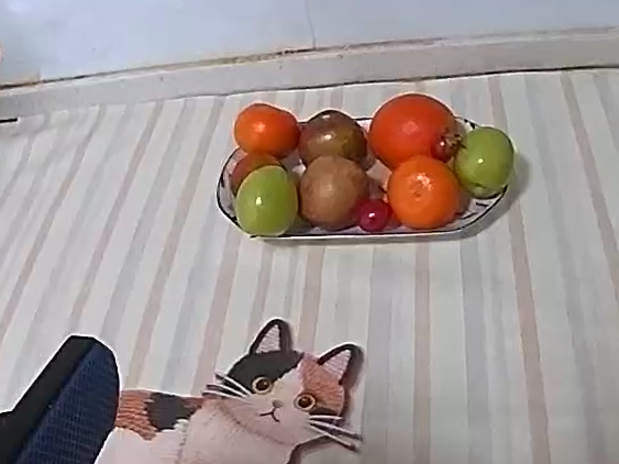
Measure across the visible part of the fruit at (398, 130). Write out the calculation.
True size ~ 8.0 cm
Opposite edges: (368, 140), (452, 115)
Size in pixels = sqrt((452 - 368)**2 + (140 - 115)**2) = 88 px
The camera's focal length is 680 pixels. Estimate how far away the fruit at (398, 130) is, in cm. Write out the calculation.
Depth = focal length * true size / size in pixels = 680 * 8.0 / 88 = 61.8 cm
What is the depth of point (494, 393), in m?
0.488
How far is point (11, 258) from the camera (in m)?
0.649
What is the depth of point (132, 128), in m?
0.792
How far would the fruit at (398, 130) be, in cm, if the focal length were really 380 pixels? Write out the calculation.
Depth = focal length * true size / size in pixels = 380 * 8.0 / 88 = 34.5 cm
